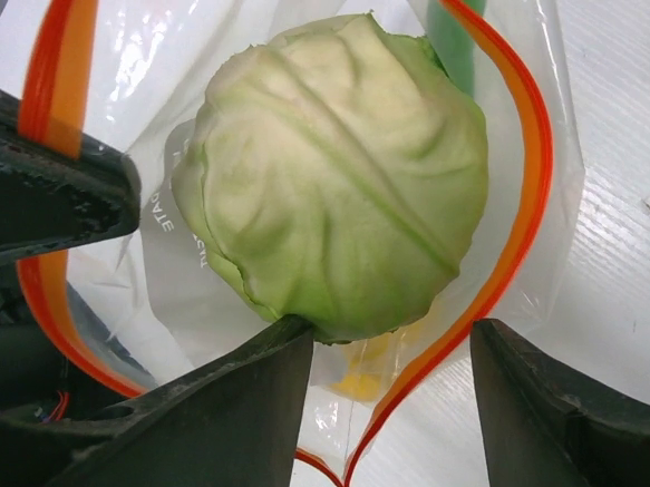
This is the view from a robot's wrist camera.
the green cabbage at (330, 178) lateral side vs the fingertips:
left
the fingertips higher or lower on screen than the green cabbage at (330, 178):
lower
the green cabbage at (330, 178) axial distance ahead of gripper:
1 cm
